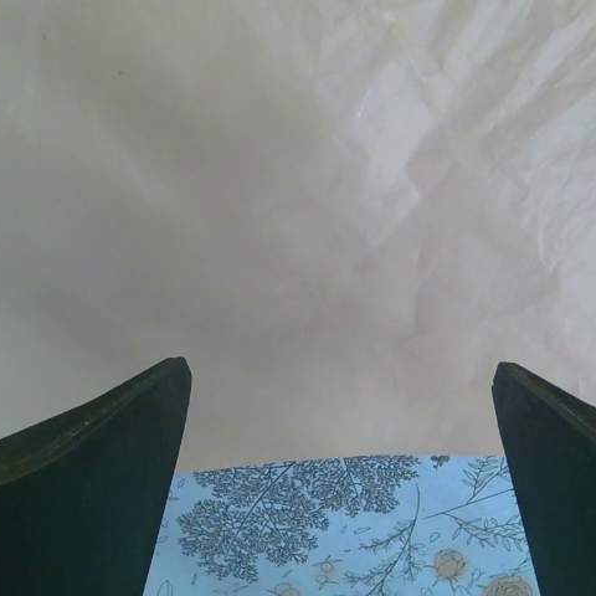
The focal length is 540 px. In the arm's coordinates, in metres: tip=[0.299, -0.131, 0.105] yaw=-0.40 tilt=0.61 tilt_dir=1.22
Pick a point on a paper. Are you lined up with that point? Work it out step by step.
Paper: pixel (350, 199)
Going straight down, the gripper lands at: (354, 287)
Error right in the image ≈ -0.002 m
Error up in the image ≈ 0.040 m
Image right, in the arm's axes = (cos(yaw), sin(yaw)) = (cos(-0.40), sin(-0.40)) = (0.921, -0.389)
Image up, in the arm's axes = (-sin(yaw), cos(yaw)) = (0.389, 0.921)
Move = error right * image right + error up * image up = -0.002 * (0.921, -0.389) + 0.040 * (0.389, 0.921) = (0.014, 0.038) m
New position = tip + move = (0.299, -0.131) + (0.014, 0.038) = (0.313, -0.093) m
Length of the move = sqrt(0.014^2 + 0.038^2) = 0.040 m
Lined up (within 0.02 m)? 0.040 >= 0.02, so no
